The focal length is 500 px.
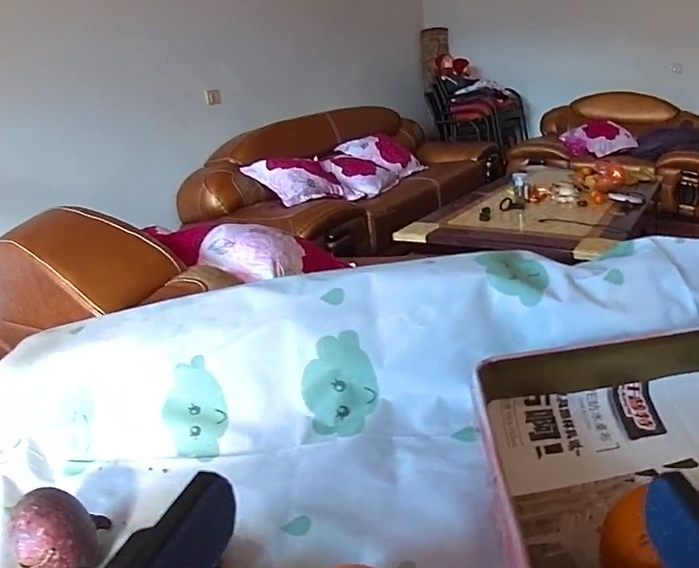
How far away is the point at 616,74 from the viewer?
3.476 m

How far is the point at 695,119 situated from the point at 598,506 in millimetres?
3945

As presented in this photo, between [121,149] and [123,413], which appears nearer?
[123,413]

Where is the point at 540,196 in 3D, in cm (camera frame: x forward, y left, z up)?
(189.7, -76.6, 37.1)

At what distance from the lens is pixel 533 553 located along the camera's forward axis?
6.55 inches

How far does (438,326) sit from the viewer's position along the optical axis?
274 mm

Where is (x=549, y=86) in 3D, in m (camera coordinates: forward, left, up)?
(3.859, -1.680, 1.794)

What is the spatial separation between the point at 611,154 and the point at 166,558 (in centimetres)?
354.6

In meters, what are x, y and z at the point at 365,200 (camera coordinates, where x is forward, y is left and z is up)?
(2.499, -0.075, 0.423)

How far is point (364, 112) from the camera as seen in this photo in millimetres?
3434

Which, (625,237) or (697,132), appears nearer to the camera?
(625,237)

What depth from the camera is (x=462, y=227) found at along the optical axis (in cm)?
168.5

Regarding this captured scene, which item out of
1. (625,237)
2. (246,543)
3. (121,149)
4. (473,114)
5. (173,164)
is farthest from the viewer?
(473,114)

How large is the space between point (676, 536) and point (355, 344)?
216 millimetres

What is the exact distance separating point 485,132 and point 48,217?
339.1 centimetres

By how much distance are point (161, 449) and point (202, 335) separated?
0.247 ft

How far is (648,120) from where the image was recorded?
3.123 meters

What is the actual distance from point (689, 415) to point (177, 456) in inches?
11.64

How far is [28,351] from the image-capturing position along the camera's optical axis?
326 millimetres

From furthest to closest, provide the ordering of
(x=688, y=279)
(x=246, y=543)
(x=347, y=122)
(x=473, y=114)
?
(x=473, y=114) > (x=347, y=122) > (x=688, y=279) > (x=246, y=543)

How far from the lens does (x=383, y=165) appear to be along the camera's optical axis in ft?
9.584

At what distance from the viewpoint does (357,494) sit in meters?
0.219
